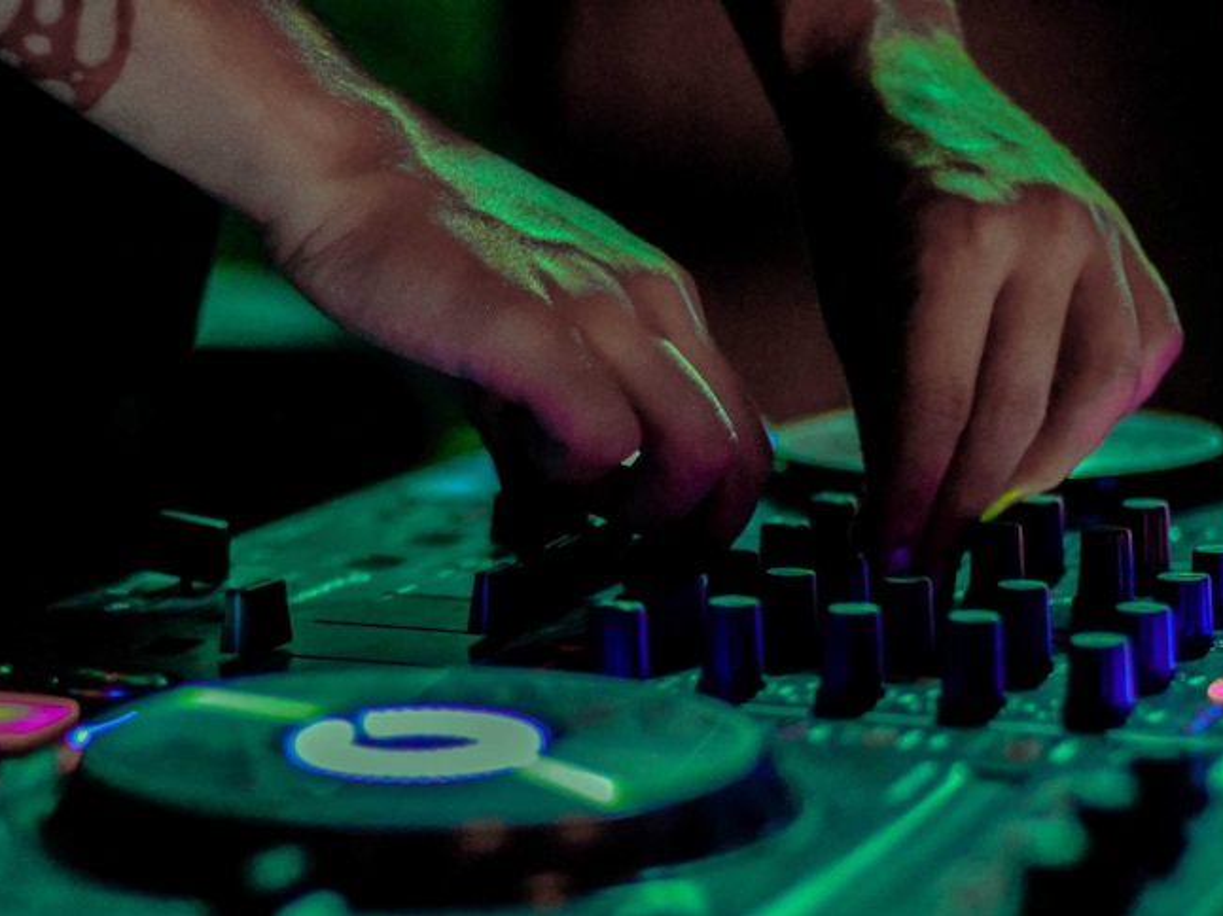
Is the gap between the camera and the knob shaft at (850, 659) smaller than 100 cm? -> Yes
